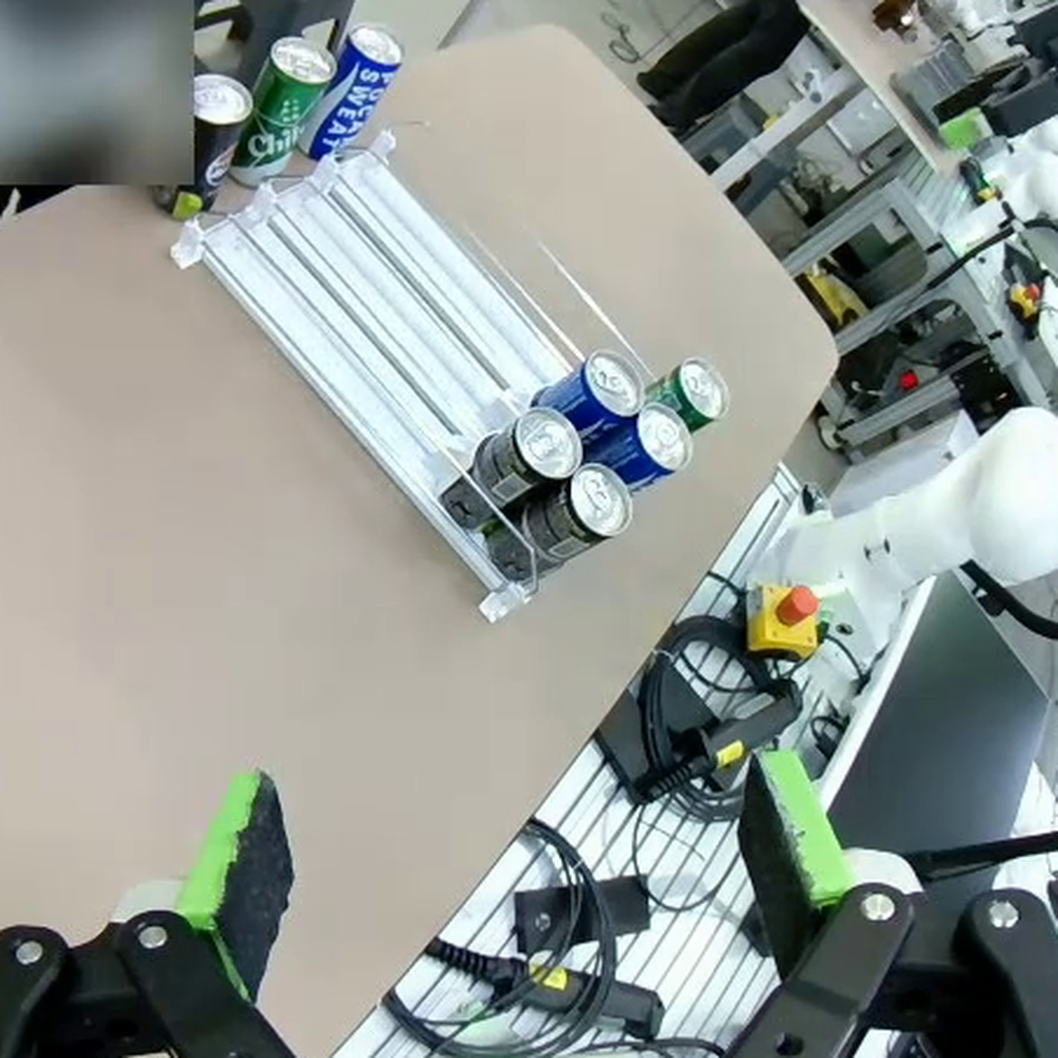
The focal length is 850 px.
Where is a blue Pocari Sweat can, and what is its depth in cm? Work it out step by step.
Position in the image: (600, 392)
Opposite edges: (574, 372), (613, 425)
Apparent span = √((613 − 574)² + (425 − 372)²) = 66 px
Physical span ≈ 4.6 cm
Distance = focal length × physical span / apparent span = 850 × 4.6 / 66 = 59.2 cm
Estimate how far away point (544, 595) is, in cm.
67.5
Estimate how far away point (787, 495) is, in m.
1.105
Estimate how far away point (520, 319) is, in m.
0.751
